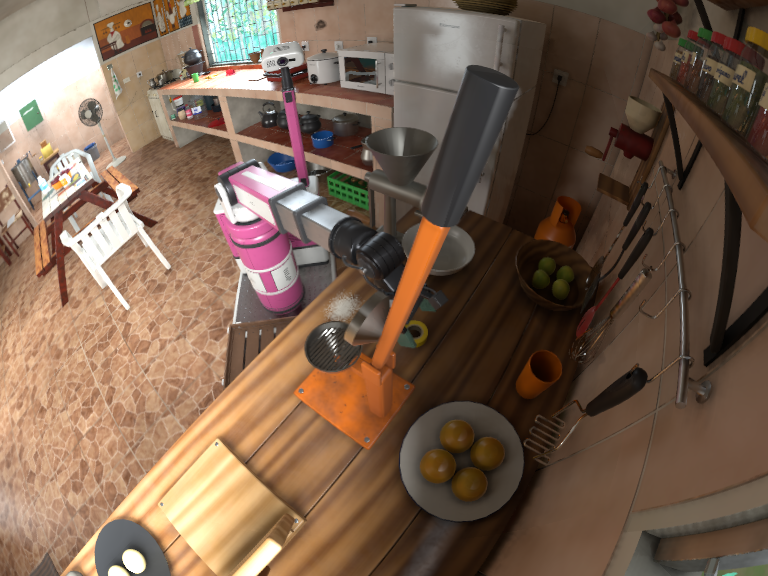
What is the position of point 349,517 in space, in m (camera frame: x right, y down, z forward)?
(-0.064, 0.426, 0.497)

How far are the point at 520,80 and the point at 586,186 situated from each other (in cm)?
89.8

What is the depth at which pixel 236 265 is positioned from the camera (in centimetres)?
205.7

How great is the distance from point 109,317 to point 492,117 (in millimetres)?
2646

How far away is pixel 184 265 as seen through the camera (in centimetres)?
207.6

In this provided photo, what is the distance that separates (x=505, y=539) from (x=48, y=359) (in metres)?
3.020

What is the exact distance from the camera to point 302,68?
1979 millimetres

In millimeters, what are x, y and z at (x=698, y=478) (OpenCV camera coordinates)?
(256, 155, 141)

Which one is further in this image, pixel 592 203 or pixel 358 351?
pixel 592 203

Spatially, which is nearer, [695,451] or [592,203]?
[695,451]

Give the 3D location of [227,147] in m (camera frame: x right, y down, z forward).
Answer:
(-1.875, -1.683, 3.335)

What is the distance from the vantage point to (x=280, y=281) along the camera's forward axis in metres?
1.315

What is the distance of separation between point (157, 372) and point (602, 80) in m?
2.964

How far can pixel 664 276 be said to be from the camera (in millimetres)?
404

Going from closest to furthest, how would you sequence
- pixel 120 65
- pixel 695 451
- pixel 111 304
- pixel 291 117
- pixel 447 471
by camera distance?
pixel 695 451
pixel 447 471
pixel 291 117
pixel 111 304
pixel 120 65

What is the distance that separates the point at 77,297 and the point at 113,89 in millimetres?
3404

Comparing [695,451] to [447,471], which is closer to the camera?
[695,451]

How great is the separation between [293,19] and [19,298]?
3.951 meters

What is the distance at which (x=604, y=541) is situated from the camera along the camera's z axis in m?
0.207

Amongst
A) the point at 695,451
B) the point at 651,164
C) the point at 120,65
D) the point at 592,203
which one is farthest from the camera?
the point at 120,65

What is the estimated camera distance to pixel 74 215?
2662mm

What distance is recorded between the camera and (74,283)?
78.81 inches

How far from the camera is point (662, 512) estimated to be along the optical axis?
6.28 inches
